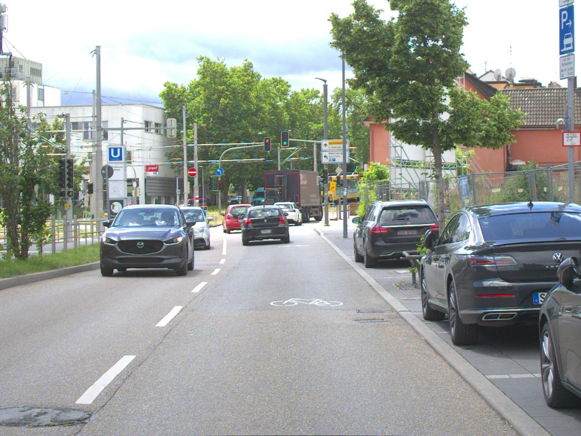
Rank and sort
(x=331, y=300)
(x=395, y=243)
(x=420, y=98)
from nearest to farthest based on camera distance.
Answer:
(x=331, y=300)
(x=420, y=98)
(x=395, y=243)

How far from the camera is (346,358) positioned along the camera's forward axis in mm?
12195

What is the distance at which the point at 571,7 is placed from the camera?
16248 mm

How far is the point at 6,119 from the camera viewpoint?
23.3 metres

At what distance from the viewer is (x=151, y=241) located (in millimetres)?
25757

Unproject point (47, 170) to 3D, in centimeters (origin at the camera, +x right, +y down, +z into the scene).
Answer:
(-523, -100, 2684)

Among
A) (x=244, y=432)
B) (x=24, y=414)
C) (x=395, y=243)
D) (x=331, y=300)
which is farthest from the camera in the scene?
(x=395, y=243)

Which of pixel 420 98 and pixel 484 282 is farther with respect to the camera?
pixel 420 98

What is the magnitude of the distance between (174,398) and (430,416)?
2038mm

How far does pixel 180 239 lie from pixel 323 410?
17354 mm

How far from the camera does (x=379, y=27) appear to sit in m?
20.2

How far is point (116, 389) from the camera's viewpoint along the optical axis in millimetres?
10160

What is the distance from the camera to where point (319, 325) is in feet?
50.1

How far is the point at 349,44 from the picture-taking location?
20419 mm

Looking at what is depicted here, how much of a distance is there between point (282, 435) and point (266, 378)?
2.50 metres

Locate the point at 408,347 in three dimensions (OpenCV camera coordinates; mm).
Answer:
(1236, 1349, 13061)

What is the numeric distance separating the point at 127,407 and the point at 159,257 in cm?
1664

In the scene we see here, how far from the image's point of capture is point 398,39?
20.3 m

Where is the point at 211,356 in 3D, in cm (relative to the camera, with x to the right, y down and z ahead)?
(-79, 137, 1238)

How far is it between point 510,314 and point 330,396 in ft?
8.34

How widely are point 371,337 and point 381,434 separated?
570 centimetres

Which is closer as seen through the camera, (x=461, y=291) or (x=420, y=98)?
(x=461, y=291)

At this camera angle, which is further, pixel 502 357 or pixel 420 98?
pixel 420 98
